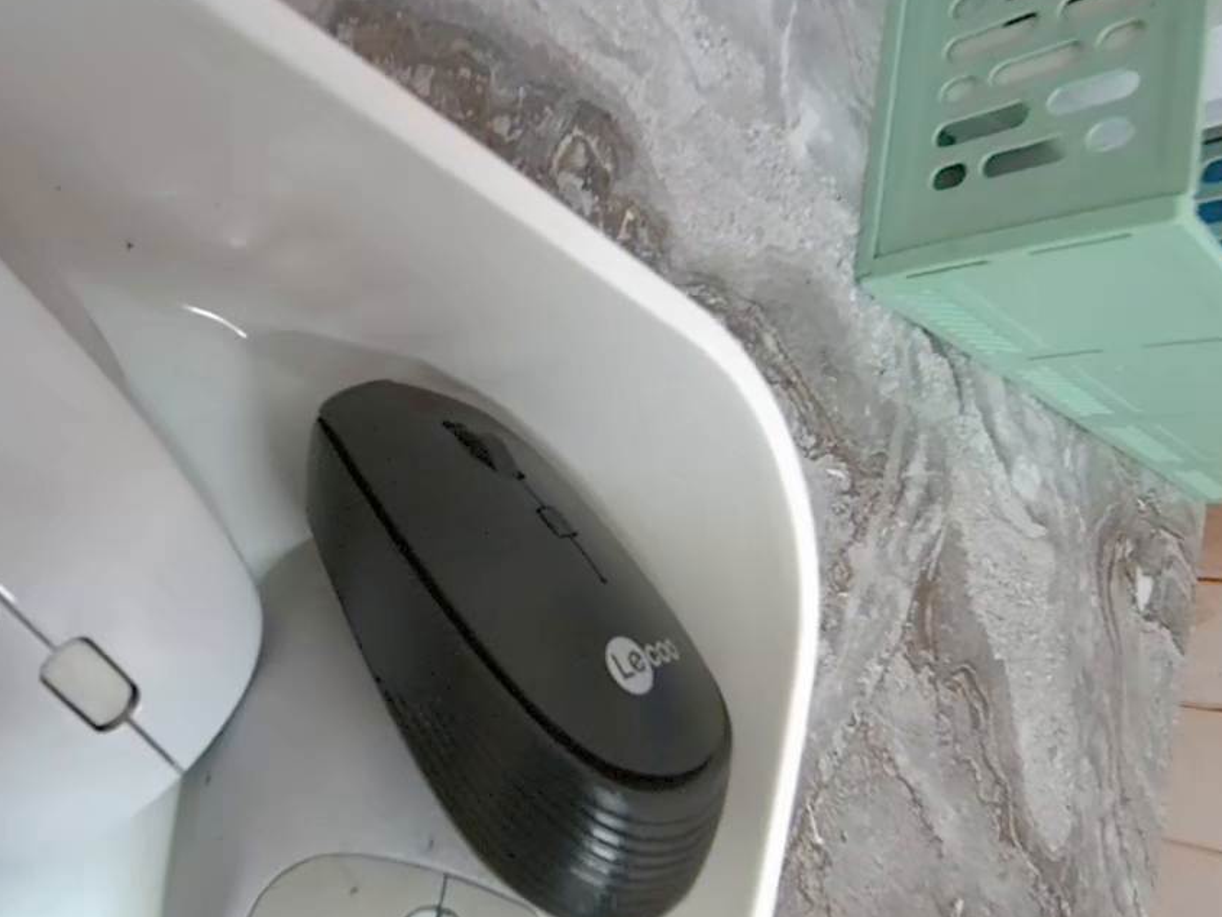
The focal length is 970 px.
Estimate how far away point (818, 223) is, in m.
0.28
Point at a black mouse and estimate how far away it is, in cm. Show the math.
Pixel: (530, 658)
Edge pixels: (346, 390), (682, 895)
Span in pixels = sqrt((682 - 346)^2 + (895 - 390)^2) = 607 px
Actual span ≈ 9.4 cm
Depth = focal length * actual span / span in pixels = 970 * 9.4 / 607 = 15.0 cm
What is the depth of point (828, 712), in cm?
29.3
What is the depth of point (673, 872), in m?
0.15
